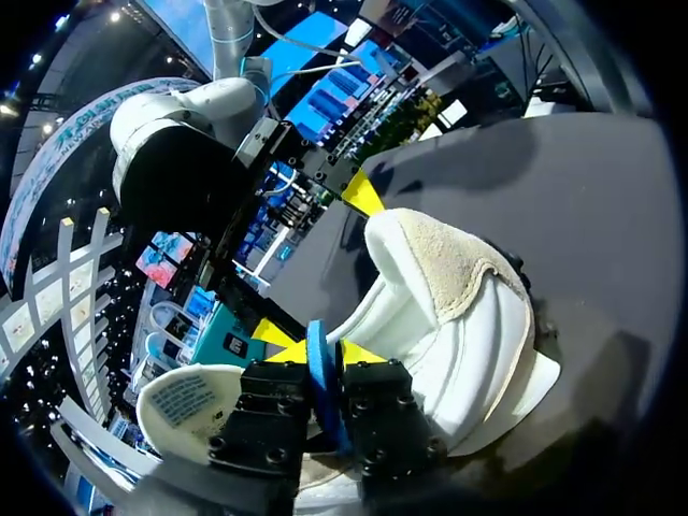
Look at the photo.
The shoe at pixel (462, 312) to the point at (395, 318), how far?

5.7 cm

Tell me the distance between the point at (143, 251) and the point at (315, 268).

762.1 cm

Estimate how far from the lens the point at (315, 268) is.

53.8 cm

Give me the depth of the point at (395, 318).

11.3 cm

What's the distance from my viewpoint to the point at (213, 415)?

8.7 cm

